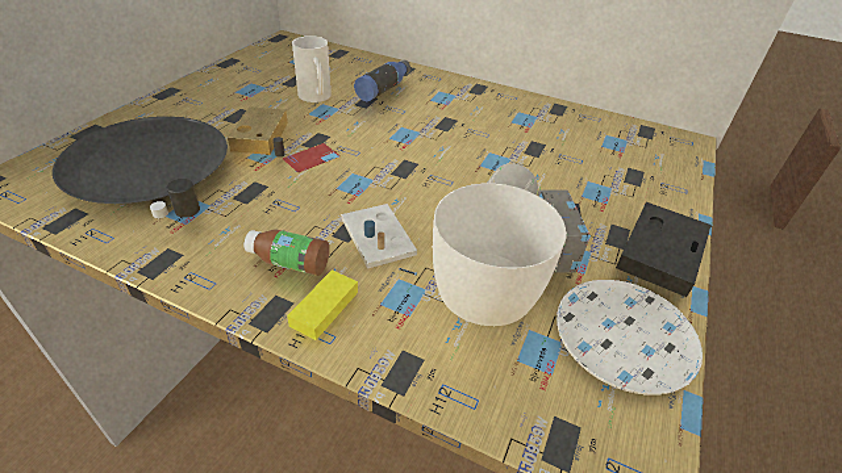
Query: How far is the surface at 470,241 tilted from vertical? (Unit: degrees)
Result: 12°
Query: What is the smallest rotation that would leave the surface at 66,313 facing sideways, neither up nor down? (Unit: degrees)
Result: 0°
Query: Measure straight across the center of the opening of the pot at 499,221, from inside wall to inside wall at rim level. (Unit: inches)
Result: 6 inches
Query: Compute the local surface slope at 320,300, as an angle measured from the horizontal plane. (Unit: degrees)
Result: 0°
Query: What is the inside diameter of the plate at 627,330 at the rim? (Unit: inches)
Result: 7 inches
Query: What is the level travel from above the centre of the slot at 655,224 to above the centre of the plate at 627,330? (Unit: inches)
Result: 8 inches
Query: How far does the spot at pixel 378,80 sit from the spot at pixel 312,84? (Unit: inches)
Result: 5 inches
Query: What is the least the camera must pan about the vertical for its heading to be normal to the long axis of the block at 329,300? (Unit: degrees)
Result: 61°
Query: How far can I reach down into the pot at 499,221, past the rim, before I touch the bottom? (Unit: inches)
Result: 4 inches
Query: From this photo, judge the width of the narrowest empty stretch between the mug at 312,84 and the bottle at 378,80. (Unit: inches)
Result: 2 inches
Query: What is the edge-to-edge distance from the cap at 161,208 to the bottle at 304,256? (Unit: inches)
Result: 6 inches
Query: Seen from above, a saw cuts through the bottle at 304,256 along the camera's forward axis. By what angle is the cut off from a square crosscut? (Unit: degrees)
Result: 15°
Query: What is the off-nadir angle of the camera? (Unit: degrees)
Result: 48°
